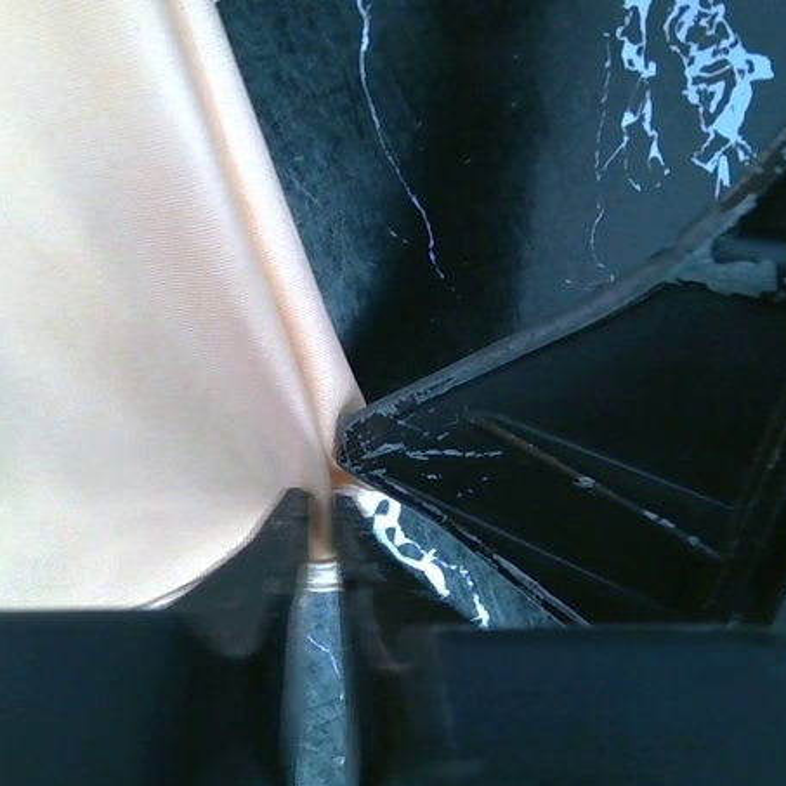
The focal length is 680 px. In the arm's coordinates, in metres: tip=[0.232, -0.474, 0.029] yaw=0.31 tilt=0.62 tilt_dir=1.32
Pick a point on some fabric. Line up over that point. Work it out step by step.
Fabric: pixel (63, 368)
Where the gripper would land: (316, 499)
Offset right in the picture ~ -0.050 m
Offset up in the picture ~ 0.034 m
Picture right, in the arm's axes = (cos(yaw), sin(yaw)) = (cos(0.31), sin(0.31)) = (0.952, 0.305)
Picture up, in the arm's axes = (-sin(yaw), cos(yaw)) = (-0.305, 0.952)
Move = offset right * picture right + offset up * picture up = -0.050 * (0.952, 0.305) + 0.034 * (-0.305, 0.952) = (-0.058, 0.017) m
Target = tip + move = (0.232, -0.474) + (-0.058, 0.017) = (0.174, -0.457) m
Length of the move = sqrt((-0.058)**2 + 0.017**2) = 0.060 m
Lined up before the move (within 0.02 m)? 0.060 >= 0.02, so no
